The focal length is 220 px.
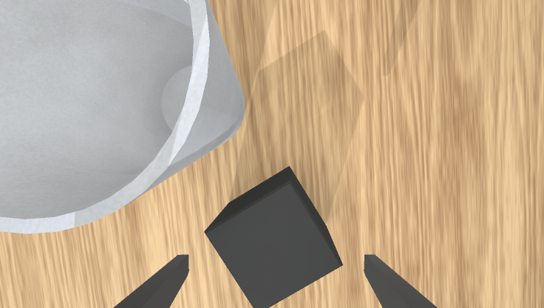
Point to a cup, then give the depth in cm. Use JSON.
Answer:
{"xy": [90, 92], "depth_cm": 9.5}

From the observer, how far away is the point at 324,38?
0.427 feet

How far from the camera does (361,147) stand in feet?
0.441

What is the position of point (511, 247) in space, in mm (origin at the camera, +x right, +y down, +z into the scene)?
(150, 59, 133)

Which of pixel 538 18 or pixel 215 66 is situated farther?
pixel 538 18

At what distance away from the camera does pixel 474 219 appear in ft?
0.438

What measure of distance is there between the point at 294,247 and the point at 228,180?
0.063 metres

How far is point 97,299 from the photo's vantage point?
15.5 centimetres

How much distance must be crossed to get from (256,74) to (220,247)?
96 millimetres

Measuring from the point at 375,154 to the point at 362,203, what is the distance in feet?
0.103

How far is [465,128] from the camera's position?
12.9 cm

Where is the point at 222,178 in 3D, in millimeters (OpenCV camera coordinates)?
(-30, 15, 142)

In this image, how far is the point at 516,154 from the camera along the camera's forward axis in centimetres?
12.8

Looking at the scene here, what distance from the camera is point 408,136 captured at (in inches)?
5.19

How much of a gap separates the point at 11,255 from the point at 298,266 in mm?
190

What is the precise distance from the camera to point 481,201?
0.132 meters

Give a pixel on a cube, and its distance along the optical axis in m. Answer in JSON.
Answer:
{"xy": [273, 241], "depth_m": 0.097}
